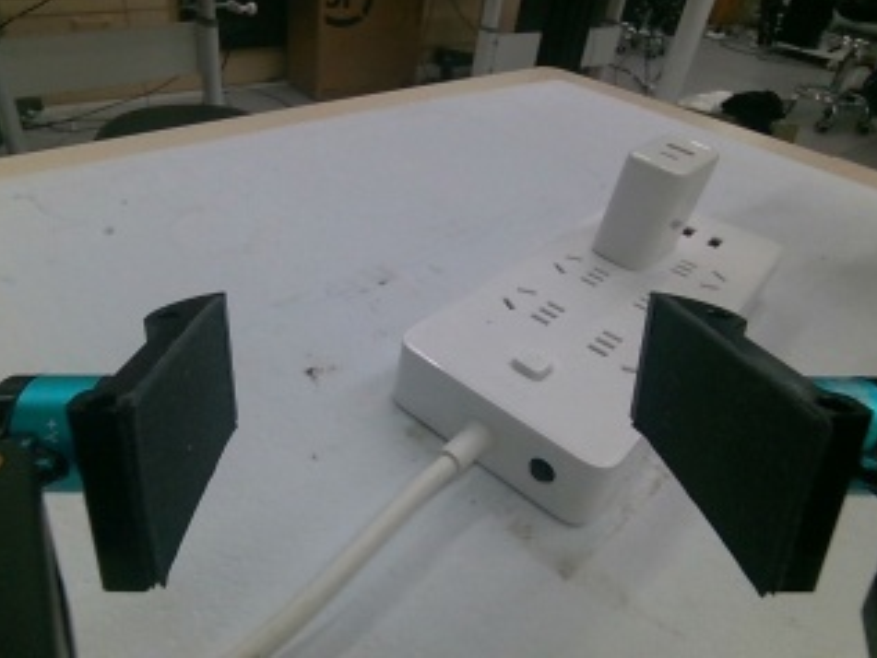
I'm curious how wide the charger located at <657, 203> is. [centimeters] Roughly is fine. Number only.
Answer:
4
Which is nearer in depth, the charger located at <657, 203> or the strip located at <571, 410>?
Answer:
strip
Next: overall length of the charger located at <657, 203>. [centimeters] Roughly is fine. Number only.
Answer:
6
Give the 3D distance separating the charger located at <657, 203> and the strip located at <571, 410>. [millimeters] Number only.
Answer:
120
